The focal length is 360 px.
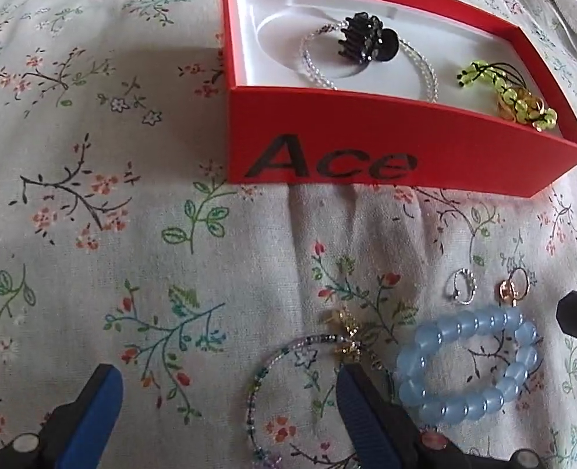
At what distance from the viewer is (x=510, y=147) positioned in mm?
131

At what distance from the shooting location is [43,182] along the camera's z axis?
0.128m

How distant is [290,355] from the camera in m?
0.131

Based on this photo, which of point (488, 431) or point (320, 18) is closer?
point (488, 431)

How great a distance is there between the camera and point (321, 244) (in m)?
0.150

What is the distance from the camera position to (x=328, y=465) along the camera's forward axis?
11.5 cm

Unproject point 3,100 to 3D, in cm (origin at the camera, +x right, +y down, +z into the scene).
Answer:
(-15.3, -8.3, 14.4)

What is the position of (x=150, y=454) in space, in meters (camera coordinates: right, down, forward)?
(-0.047, 0.078, 0.104)

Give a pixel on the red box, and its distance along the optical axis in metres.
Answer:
[359,145], 0.131 metres

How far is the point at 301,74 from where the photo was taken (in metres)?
0.133

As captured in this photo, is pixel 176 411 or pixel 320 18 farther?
pixel 320 18

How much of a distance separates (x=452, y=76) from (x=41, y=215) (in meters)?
0.198

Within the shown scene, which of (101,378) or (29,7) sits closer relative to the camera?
(101,378)

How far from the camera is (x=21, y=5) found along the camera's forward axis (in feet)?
0.622

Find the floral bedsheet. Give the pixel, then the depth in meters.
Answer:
[21, 215], 0.121 meters

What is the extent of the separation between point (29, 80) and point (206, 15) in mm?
110

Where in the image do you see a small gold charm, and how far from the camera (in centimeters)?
(344, 335), 13.9 centimeters

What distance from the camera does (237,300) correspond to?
0.437ft

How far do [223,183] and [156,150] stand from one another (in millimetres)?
34

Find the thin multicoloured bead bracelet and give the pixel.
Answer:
[272,431]

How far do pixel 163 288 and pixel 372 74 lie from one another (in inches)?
4.84
